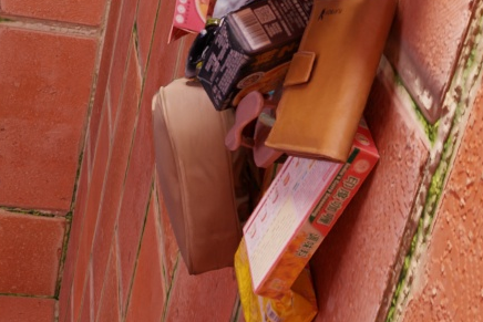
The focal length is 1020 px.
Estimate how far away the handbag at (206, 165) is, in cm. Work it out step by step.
Edge pixels: (169, 82), (230, 265)
Real size ≈ 20.5 cm
Size in pixels = √((230 − 169)² + (265 − 82)²) = 193 px
Depth = focal length × real size ÷ size in pixels = 1020 × 20.5 ÷ 193 = 108.3 cm
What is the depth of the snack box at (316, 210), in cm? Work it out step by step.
Edge pixels: (366, 127), (253, 292)
Real size ≈ 15.7 cm
Size in pixels = √((366 − 253)² + (292 − 127)²) = 200 px
Depth = focal length × real size ÷ size in pixels = 1020 × 15.7 ÷ 200 = 80.1 cm
